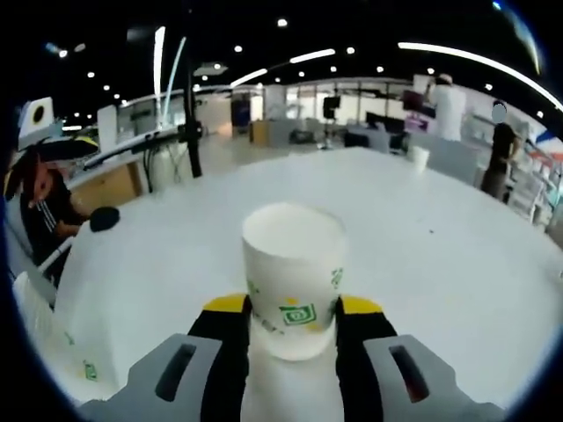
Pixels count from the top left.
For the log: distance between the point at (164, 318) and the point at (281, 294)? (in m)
0.140 m
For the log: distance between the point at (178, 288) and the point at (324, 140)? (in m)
5.060 m
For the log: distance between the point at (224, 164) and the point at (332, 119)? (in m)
2.701 m
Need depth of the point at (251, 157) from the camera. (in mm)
3839 mm
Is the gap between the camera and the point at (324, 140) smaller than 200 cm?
no
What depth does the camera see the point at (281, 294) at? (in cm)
7.8 cm
